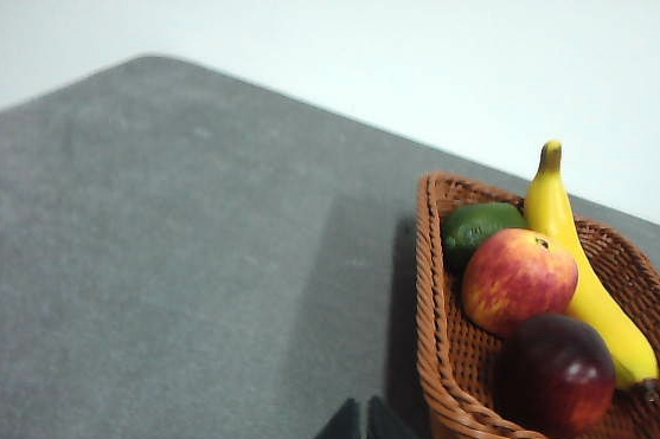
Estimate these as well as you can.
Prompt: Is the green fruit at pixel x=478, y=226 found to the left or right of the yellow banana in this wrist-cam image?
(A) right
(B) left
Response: B

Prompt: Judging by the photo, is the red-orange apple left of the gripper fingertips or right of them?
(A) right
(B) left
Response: A

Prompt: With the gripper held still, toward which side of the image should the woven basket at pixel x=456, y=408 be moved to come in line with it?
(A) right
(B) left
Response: B

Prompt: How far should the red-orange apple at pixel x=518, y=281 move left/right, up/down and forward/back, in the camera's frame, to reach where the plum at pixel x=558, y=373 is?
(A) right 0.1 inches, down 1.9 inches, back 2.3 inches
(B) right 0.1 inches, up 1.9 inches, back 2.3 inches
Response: A

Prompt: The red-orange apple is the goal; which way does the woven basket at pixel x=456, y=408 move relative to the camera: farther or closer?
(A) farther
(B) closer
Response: A

